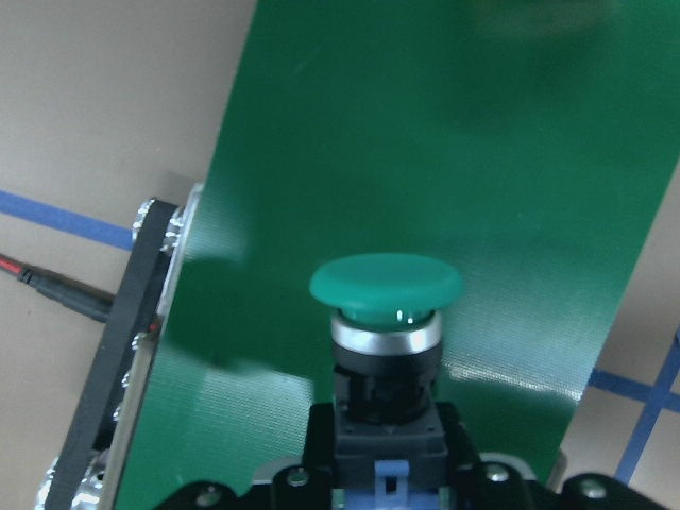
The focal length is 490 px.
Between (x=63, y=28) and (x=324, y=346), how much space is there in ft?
0.602

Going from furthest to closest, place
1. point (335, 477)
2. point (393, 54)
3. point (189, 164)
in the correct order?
point (189, 164), point (393, 54), point (335, 477)

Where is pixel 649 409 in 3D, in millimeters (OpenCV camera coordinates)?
(163, 81, 260)

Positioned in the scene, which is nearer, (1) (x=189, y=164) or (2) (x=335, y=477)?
(2) (x=335, y=477)

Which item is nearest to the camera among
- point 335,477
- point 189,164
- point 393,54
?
point 335,477

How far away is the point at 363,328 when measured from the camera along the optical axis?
0.403 feet

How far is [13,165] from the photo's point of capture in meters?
0.226

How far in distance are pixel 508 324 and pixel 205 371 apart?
10.6 cm

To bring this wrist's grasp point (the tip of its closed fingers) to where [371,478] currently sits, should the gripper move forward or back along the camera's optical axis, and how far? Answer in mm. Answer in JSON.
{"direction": "back", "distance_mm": 38}

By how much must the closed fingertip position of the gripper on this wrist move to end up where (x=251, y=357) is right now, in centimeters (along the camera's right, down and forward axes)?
(-4.4, -2.3, 1.1)

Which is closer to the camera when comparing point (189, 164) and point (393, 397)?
point (393, 397)

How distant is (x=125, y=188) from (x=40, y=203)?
4.0cm

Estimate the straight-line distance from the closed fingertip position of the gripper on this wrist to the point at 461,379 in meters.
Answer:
0.035

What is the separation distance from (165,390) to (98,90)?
141mm

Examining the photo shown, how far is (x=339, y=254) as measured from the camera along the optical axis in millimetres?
166

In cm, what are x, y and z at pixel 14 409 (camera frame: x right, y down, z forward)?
(-16.4, 7.6, 24.4)

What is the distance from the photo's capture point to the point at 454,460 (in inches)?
4.83

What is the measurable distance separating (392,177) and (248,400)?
0.301ft

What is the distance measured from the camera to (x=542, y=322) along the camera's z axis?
0.171 m

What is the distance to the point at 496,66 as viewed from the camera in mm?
158

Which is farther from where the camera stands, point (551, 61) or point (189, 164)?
point (189, 164)

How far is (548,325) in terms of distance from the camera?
6.73 inches

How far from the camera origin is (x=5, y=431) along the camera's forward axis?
0.807ft

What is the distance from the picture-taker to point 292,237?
0.165 meters

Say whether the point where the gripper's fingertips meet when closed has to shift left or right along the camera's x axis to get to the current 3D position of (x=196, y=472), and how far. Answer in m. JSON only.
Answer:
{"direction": "left", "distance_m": 0.065}

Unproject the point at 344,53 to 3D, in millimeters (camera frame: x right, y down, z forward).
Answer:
(1, -65, 156)
